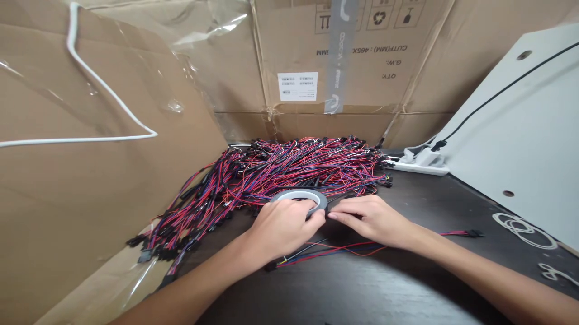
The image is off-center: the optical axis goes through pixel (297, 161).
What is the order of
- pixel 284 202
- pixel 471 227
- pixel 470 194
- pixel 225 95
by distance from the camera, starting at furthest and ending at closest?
pixel 225 95 → pixel 470 194 → pixel 471 227 → pixel 284 202

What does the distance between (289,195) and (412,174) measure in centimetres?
34.8

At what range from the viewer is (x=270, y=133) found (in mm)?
511

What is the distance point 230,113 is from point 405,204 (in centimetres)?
58.2

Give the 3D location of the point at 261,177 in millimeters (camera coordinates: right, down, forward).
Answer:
(-86, 51, 341)

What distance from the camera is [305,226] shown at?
0.181 meters

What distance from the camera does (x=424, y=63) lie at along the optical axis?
0.304 m

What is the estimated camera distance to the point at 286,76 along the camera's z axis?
356 millimetres

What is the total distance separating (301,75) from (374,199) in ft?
1.304

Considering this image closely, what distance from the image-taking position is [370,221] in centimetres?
18.2

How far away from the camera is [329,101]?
1.260 feet

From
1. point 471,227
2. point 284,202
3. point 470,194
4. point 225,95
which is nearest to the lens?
point 284,202

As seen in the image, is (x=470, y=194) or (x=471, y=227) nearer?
(x=471, y=227)

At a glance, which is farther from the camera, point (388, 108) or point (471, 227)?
point (388, 108)

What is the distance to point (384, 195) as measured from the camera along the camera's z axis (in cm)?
33.0

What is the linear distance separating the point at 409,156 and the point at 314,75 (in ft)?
1.241

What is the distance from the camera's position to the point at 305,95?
38.3 cm

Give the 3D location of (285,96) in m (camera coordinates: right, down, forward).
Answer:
(-0.032, -0.241, 0.391)

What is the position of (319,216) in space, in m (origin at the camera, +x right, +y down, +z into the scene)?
(0.030, 0.101, 0.197)

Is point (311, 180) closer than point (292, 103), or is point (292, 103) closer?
point (311, 180)

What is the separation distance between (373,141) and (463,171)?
24.1 centimetres

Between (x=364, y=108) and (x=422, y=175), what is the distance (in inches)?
11.51

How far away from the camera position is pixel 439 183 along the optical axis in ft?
1.192
